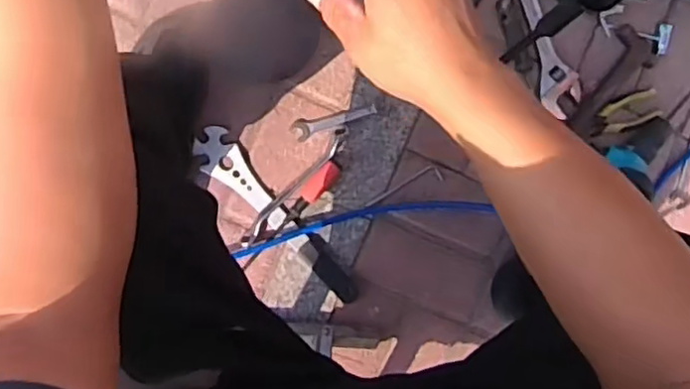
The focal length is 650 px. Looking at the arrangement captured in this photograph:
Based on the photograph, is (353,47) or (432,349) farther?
(432,349)

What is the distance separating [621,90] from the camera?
3.207 ft

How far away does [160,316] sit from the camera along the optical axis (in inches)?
17.32

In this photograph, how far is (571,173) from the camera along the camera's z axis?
393mm

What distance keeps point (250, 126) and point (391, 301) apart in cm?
32.4

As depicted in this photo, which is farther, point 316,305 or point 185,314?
point 316,305

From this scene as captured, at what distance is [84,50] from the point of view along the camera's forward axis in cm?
31.9

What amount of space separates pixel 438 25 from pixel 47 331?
0.273m

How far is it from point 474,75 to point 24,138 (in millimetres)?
251

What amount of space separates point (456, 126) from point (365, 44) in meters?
0.077

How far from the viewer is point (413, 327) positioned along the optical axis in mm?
957

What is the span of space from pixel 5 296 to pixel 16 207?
45mm

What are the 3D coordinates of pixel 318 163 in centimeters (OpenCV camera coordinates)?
(-3.7, -4.4, 90.8)

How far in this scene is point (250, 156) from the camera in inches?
35.22

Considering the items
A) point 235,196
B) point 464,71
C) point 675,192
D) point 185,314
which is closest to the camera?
point 464,71

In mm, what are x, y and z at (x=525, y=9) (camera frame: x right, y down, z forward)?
(260, -266, 936)

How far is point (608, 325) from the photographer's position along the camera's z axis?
0.388 m

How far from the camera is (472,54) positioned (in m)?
0.393

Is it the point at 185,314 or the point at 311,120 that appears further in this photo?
the point at 311,120

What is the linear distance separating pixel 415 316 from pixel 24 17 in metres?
0.756

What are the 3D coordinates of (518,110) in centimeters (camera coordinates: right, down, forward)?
(10.6, -5.1, 39.8)

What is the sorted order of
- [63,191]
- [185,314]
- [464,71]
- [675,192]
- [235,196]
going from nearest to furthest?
[63,191]
[464,71]
[185,314]
[235,196]
[675,192]

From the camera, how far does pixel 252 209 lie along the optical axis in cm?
89.3
